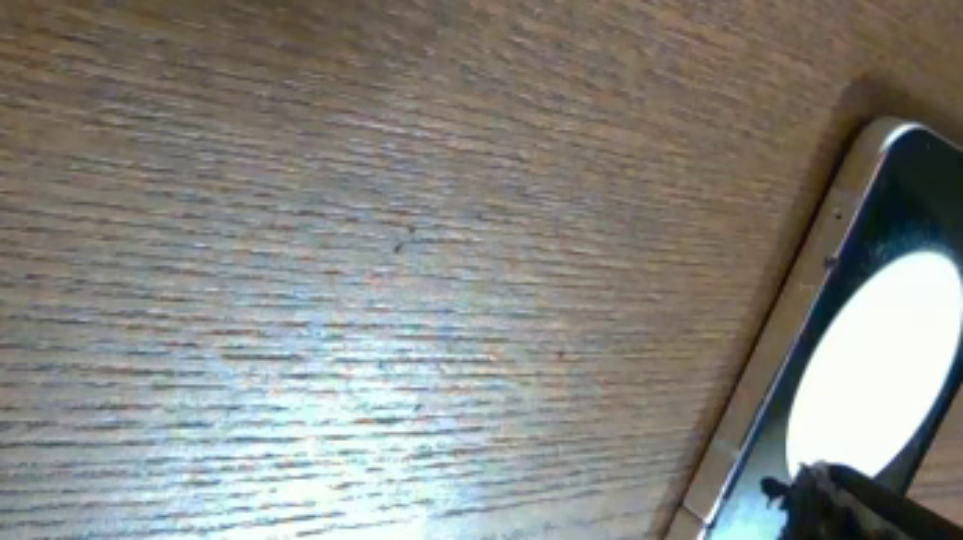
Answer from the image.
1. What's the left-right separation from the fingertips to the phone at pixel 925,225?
Looks like 10.4 centimeters right.
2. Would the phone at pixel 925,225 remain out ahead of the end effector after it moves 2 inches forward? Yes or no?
Yes.
